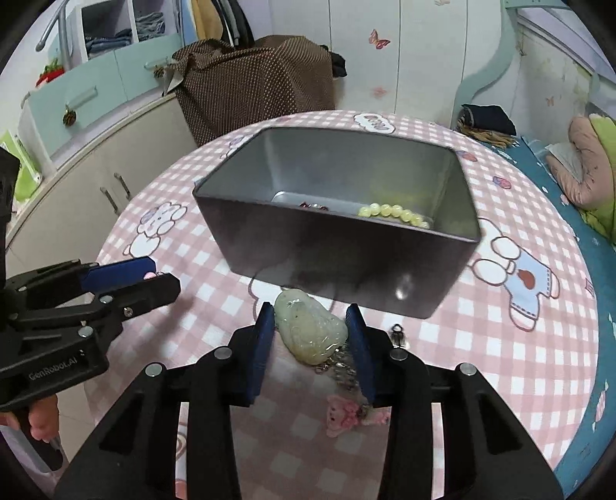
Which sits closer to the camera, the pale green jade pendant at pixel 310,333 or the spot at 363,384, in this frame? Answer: the spot at 363,384
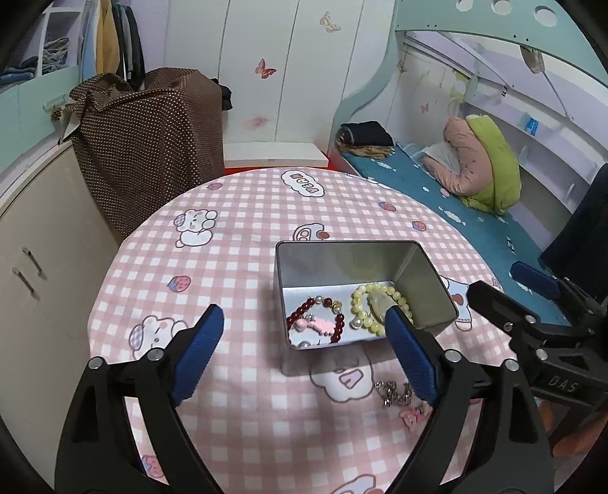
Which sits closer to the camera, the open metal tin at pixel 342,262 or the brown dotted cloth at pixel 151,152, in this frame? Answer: the open metal tin
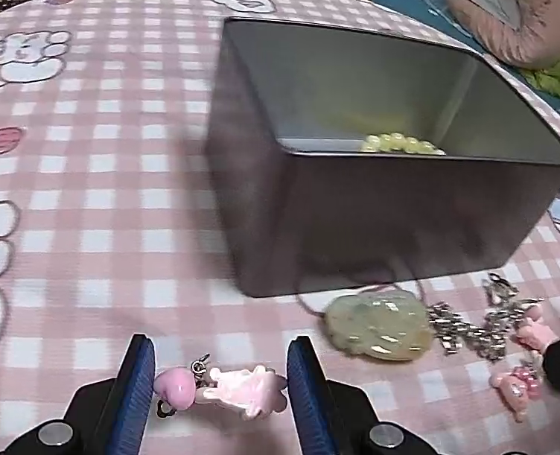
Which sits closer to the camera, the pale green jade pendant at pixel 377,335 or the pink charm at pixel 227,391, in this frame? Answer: the pink charm
